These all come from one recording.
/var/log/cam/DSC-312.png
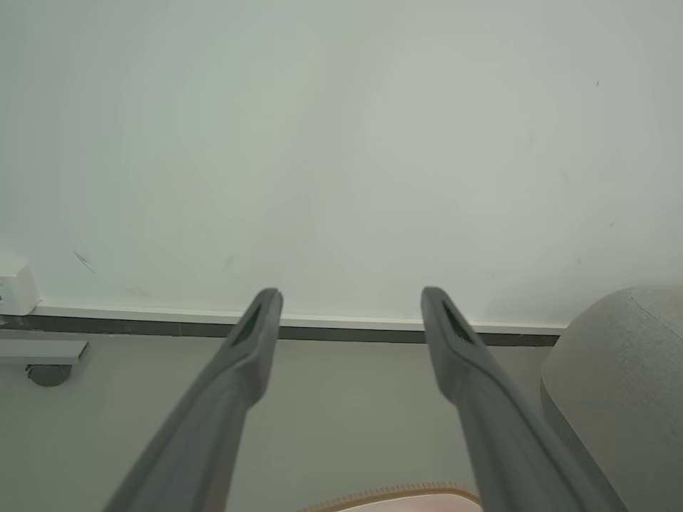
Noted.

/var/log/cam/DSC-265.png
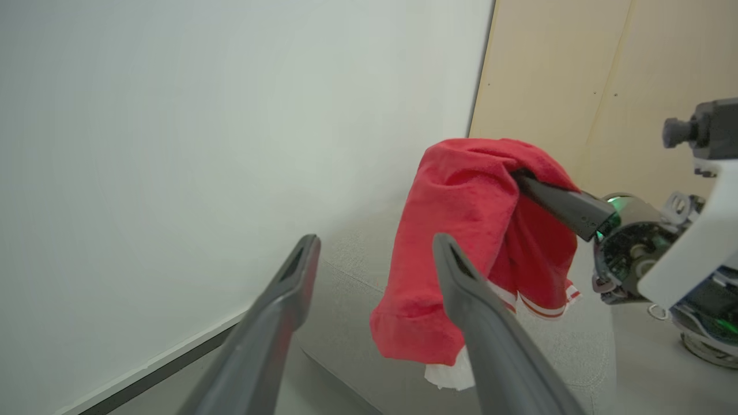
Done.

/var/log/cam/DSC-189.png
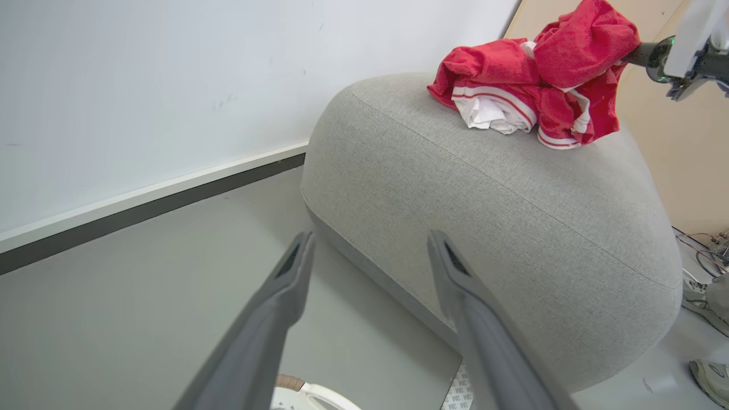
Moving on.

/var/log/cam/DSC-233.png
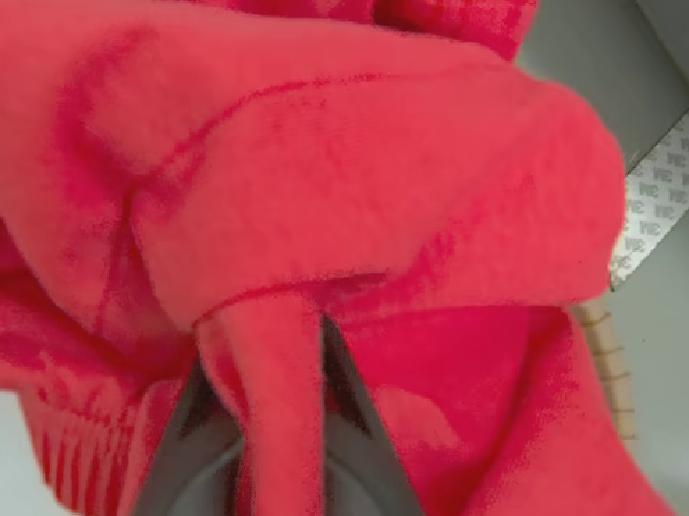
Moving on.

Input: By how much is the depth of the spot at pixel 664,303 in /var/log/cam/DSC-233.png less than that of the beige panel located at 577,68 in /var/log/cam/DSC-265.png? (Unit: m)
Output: 0.723
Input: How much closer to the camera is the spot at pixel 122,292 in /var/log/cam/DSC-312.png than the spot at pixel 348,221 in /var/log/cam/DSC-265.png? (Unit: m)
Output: 0.337
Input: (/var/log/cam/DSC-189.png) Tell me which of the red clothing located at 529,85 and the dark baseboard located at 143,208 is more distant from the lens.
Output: dark baseboard
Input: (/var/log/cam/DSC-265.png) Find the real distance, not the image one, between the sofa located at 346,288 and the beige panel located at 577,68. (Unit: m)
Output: 1.294
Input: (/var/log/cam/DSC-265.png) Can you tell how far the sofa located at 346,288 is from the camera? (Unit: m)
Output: 0.493
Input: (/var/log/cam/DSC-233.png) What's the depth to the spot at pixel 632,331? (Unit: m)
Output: 0.382
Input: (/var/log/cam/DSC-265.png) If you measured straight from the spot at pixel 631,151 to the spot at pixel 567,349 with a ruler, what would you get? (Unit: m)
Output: 1.148
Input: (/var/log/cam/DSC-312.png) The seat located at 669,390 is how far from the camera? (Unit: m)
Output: 0.414
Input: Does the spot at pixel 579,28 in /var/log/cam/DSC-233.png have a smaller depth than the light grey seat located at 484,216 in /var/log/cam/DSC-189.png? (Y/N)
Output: N
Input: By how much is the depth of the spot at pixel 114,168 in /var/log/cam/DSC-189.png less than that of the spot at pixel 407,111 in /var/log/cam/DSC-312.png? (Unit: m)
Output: 0.122
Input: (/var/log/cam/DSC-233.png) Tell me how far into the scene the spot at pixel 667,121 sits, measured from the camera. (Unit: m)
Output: 0.406
